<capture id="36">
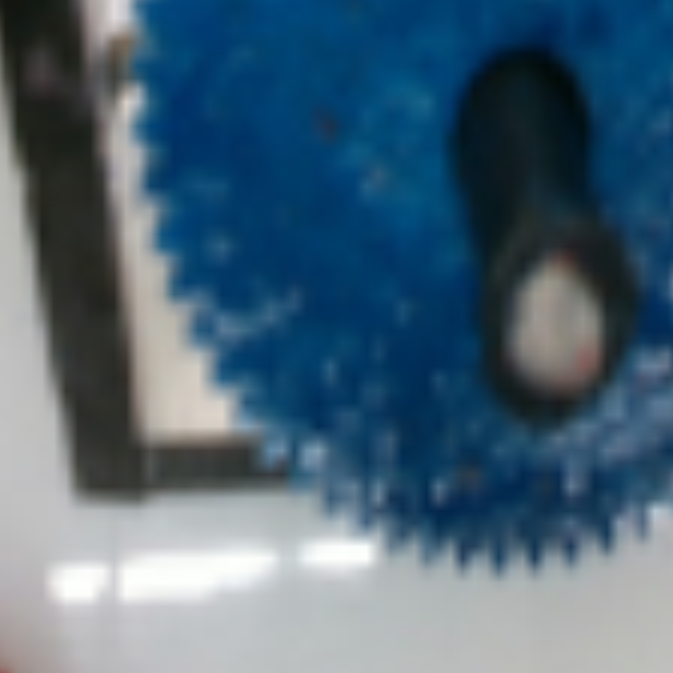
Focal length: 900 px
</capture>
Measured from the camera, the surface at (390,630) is 38.2 cm away.
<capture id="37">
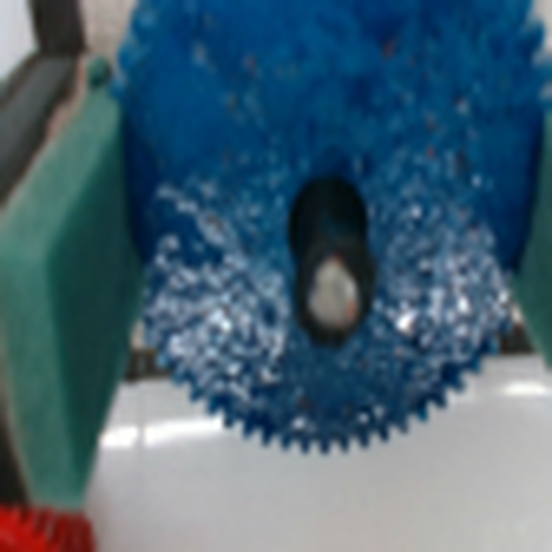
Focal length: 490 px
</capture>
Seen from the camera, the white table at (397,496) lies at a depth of 41.8 cm.
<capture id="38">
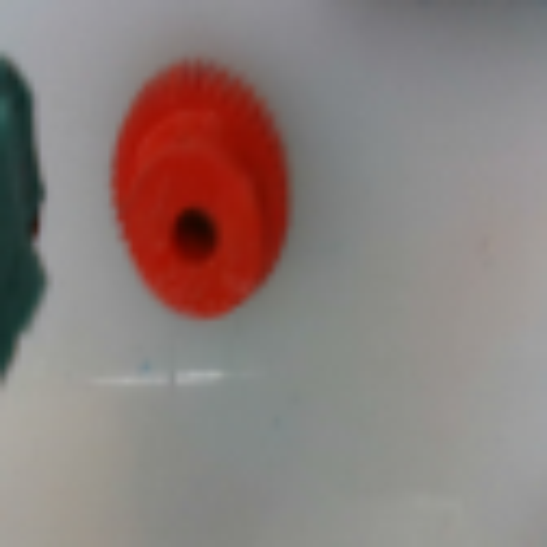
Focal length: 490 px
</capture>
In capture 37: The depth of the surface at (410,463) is 41.3 cm.
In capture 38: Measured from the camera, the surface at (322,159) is 31.0 cm away.
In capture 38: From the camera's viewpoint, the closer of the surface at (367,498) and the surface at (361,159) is the surface at (361,159).
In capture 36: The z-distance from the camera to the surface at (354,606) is 38.1 cm.
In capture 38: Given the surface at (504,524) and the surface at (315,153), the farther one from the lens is the surface at (504,524).
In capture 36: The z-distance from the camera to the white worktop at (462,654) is 38.2 cm.
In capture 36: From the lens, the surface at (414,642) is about 38.3 cm away.
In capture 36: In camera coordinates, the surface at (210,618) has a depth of 38.7 cm.
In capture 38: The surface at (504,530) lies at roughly 37.2 cm from the camera.
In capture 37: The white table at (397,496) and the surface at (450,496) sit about 5.1 cm from each other.
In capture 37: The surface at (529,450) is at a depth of 41.1 cm.
